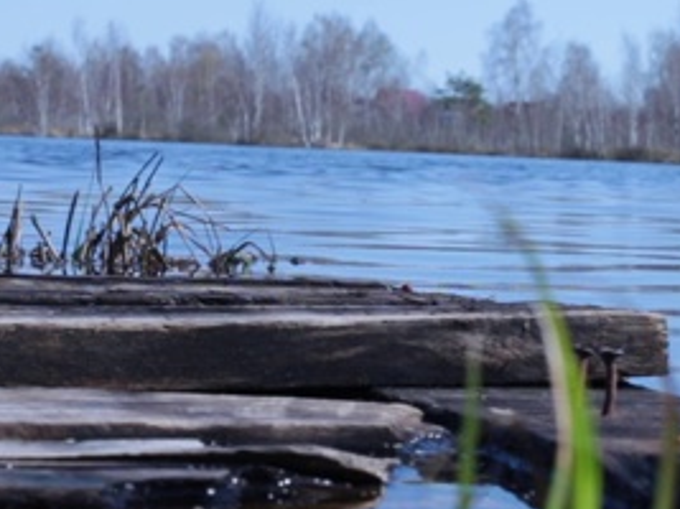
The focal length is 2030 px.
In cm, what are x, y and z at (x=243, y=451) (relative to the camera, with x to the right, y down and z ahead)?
(-15, 30, 308)

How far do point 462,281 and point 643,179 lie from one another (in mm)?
32975

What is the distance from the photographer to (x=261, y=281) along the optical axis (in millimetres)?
5649

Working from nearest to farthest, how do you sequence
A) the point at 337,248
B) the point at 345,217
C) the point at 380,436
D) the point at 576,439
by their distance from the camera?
the point at 576,439 < the point at 380,436 < the point at 337,248 < the point at 345,217

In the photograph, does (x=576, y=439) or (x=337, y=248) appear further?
(x=337, y=248)

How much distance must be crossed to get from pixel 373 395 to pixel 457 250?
25.3ft

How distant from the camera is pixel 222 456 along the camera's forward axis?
310cm

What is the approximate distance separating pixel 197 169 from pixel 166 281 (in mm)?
27099

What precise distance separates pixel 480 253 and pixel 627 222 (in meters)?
6.41

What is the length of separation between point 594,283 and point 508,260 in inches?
68.3

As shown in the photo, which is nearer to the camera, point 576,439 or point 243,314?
point 576,439

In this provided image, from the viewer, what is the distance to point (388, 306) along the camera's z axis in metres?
4.69

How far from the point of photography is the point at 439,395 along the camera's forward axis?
394 centimetres

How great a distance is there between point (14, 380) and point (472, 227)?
38.6 ft

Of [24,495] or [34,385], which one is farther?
[34,385]

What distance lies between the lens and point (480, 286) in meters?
8.55

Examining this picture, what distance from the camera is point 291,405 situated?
3.55 meters

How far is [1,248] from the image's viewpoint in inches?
416

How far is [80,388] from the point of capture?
3.93 m

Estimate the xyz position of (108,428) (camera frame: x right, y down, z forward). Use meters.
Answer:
(-0.37, 0.28, 3.28)

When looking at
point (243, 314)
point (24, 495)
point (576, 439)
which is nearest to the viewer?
point (576, 439)

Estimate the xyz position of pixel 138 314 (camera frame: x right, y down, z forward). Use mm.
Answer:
(-413, 123, 4191)

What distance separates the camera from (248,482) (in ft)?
10.1
